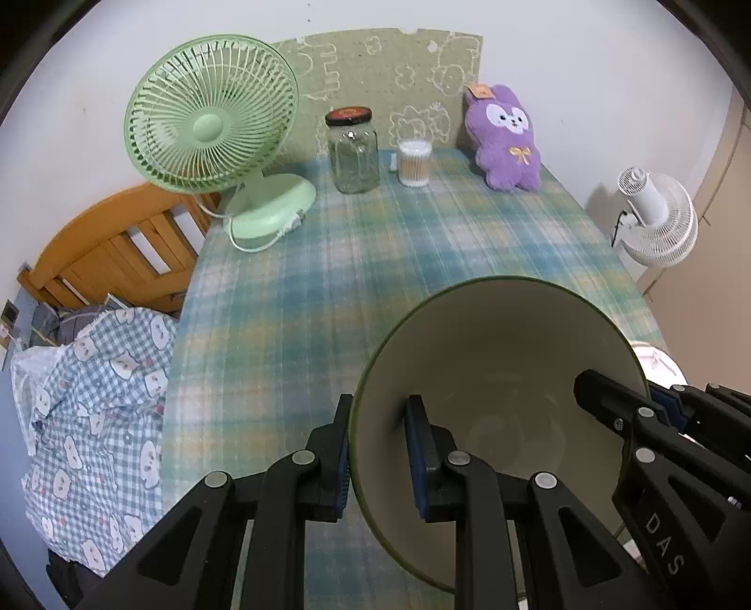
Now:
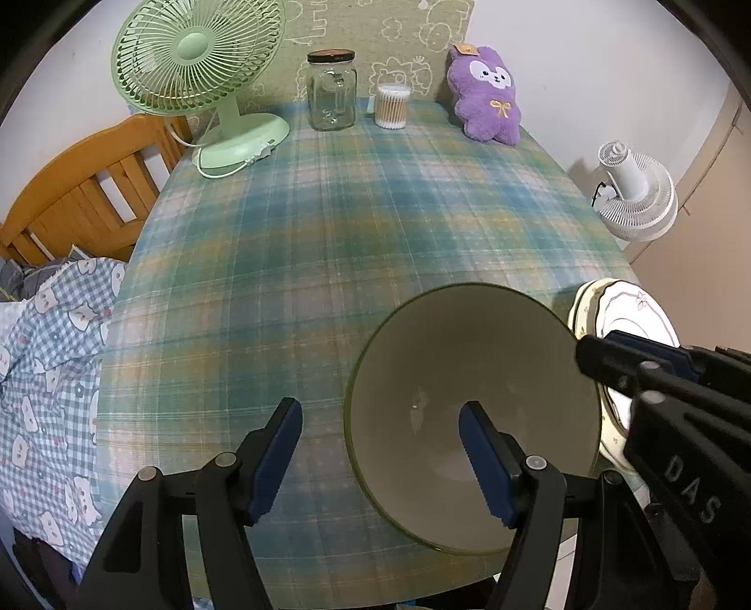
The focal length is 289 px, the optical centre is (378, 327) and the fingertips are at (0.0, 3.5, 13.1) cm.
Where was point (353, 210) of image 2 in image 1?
[386, 291]
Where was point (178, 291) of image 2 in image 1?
[231, 376]
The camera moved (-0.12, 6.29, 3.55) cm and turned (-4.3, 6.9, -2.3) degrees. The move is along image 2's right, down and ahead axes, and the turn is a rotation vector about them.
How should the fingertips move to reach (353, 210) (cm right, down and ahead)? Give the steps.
Same point in image 1: (386, 291)
Lens distortion: too large to triangulate
Depth by eye ≈ 30.0 cm
Right of the camera ≈ -2.8 cm
Down from the camera ≈ -12.9 cm
From the fingertips = (right, down, depth) − fingertips = (-2.8, -12.9, 30.0) − (0.0, 3.5, 13.1) = (-2.8, -16.4, 16.9) cm
Would closing now pinch that exact spot? no
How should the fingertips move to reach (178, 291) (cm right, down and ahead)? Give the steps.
Same point in image 1: (231, 376)
Lens distortion: too large to triangulate
Depth by eye ≈ 24.1 cm
Right of the camera ≈ -20.3 cm
Down from the camera ≈ -3.7 cm
From the fingertips = (right, down, depth) − fingertips = (-20.3, -3.7, 24.1) − (0.0, 3.5, 13.1) = (-20.3, -7.2, 11.0) cm
Would closing now pinch that exact spot? no
